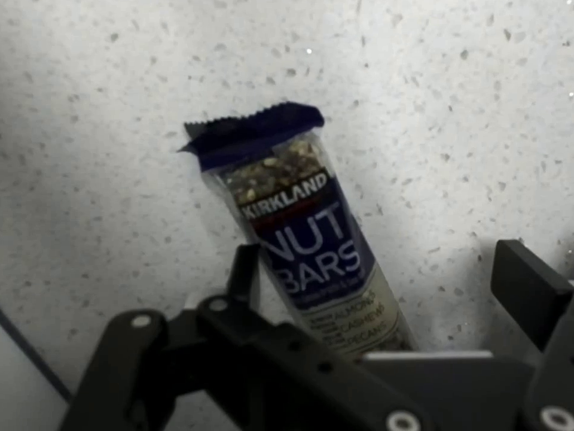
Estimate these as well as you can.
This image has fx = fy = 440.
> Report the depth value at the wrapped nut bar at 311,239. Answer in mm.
Depth: 145 millimeters.
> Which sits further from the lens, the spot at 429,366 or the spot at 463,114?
The spot at 463,114 is more distant.
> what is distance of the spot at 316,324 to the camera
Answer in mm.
The spot at 316,324 sits about 158 millimeters away.
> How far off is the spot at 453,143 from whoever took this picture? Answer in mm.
Looks like 151 millimeters.
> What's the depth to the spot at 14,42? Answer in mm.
Its depth is about 142 millimeters.
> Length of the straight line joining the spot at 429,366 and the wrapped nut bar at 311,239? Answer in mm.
About 64 millimeters, straight-line.
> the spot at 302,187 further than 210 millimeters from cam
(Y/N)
N.
